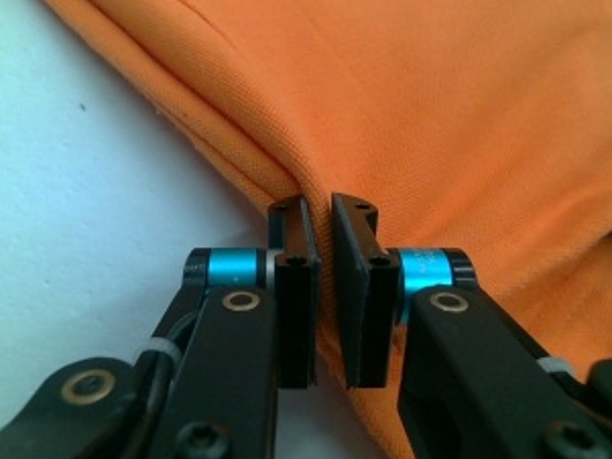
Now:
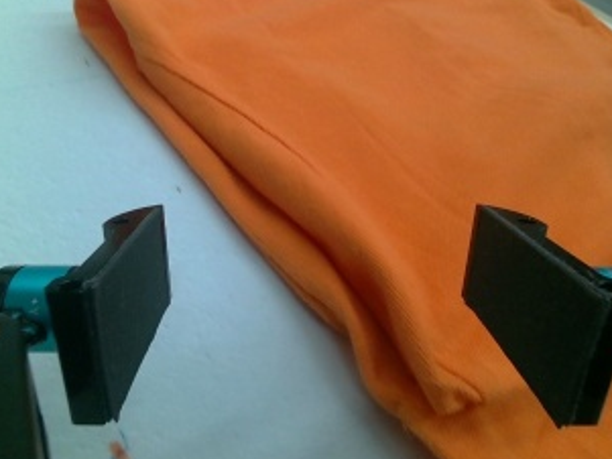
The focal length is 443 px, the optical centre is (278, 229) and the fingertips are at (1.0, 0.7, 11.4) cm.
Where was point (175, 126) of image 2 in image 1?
[75, 7]
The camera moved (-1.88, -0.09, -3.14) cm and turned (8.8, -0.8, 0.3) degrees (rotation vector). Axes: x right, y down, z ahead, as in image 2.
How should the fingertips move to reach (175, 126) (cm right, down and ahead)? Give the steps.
In image 1: (75, 7)
Lens distortion: small
Corrected for the turn = (75, 7) rotated by (-8.8, 0.8, -0.3) degrees = (94, 89)
Shift in x = 94 − 175 = -81 px
Pixels from centre = 94 − 278 = -184 px
Depth = (focal length × move right − pixels from centre × move ahead) ÷ shift = (443 × (-1.88) − (-184) × (-3.14)) ÷ (-81) = (-832.84 − 577.76) ÷ (-81) = -1410.6 ÷ (-81) = 17.4 cm
Right of the camera = (x − centre x) × depth ÷ focal length = (175 − 278) × 17.4 ÷ 443 = -4.0 cm
Down from the camera = (y − centre y) × depth ÷ focal length = (126 − 229) × 17.4 ÷ 443 = -4.0 cm
Offset = (right, down, depth) − fingertips = (-4.0, -4.0, 17.4) − (1.0, 0.7, 11.4) = (-5.0, -4.7, 6.0) cm
Is that point where the fingertips would close? no
